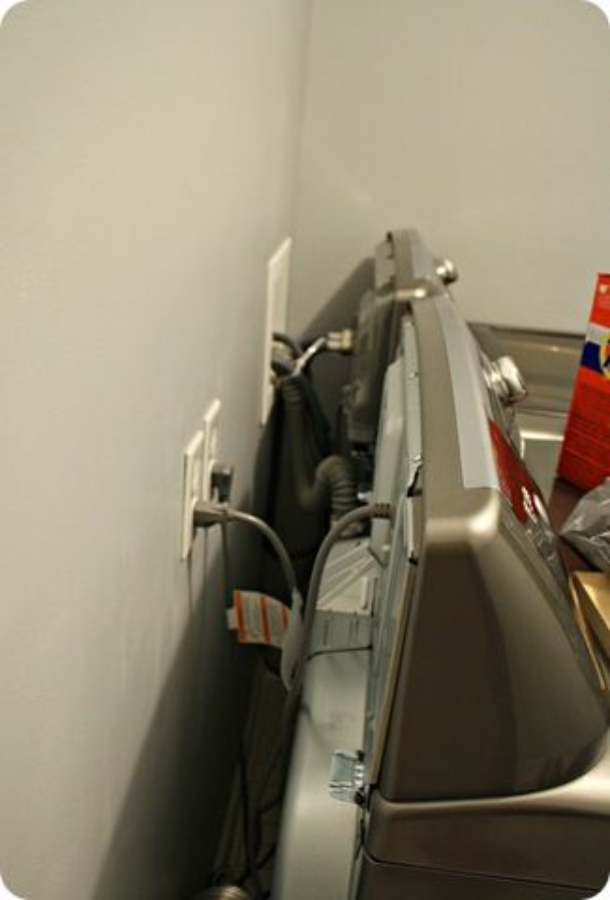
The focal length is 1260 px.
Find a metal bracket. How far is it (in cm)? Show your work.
Pixel: (348, 777)
Endpoints: (346, 750), (350, 801)
Size in the image = √((350 − 346)² + (801 − 750)²) = 51 px
Physical size ≈ 4.3 cm
Depth = focal length × physical size / size in the image = 1260 × 4.3 / 51 = 106.2 cm
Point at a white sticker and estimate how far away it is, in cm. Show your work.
Pixel: (258, 617)
Endpoints: (233, 604), (284, 634)
Size in the image = √((284 − 233)² + (634 − 604)²) = 59 px
Physical size ≈ 6.8 cm
Depth = focal length × physical size / size in the image = 1260 × 6.8 / 59 = 145.2 cm
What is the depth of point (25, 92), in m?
0.813
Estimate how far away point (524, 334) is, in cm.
202.6
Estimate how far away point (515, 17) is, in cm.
185.7
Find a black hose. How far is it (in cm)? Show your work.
Pixel: (327, 471)
Endpoints: (282, 381), (340, 516)
Size in the image = √((340 − 282)² + (516 − 381)²) = 147 px
Physical size ≈ 20.0 cm
Depth = focal length × physical size / size in the image = 1260 × 20.0 / 147 = 171.4 cm
